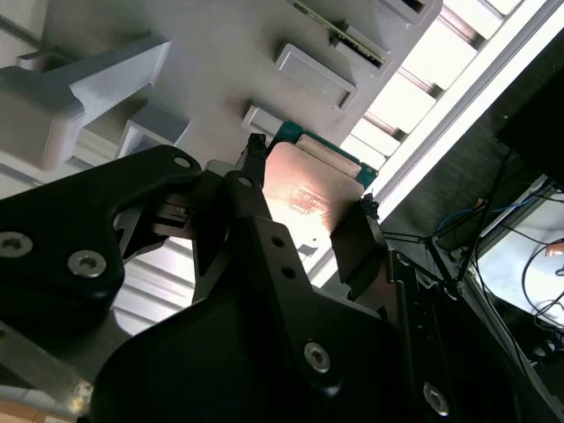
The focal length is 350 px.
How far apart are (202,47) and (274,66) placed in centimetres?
5.0

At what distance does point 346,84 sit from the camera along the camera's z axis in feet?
0.774

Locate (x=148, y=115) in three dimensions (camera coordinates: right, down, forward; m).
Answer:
(-0.091, -0.065, 0.241)

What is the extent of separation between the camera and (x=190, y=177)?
4.04 inches

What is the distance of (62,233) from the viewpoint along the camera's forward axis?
6.7 centimetres

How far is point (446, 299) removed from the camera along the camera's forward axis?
10.6 centimetres

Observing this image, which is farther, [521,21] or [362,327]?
[521,21]

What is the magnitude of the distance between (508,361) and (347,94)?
0.193 meters

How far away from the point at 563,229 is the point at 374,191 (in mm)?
1230

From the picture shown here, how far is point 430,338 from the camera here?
0.082m

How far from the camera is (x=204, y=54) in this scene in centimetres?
23.8

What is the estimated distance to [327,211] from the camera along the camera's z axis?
0.150 meters

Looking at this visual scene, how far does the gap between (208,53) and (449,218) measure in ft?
4.192

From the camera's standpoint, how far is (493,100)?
257 millimetres

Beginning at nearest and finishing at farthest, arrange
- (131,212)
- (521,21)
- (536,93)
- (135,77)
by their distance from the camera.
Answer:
(131,212)
(135,77)
(521,21)
(536,93)

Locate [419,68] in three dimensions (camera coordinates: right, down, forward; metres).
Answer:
(0.099, -0.100, 0.246)

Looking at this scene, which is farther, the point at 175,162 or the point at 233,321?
the point at 175,162

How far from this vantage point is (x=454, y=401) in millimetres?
68

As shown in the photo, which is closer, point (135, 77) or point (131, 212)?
point (131, 212)

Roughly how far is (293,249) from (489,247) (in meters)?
1.352

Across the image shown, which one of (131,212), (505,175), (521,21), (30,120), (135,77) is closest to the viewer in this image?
(131,212)

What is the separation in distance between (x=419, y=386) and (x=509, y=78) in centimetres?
26.2

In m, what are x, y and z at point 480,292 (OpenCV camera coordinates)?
(0.651, 0.267, 1.126)
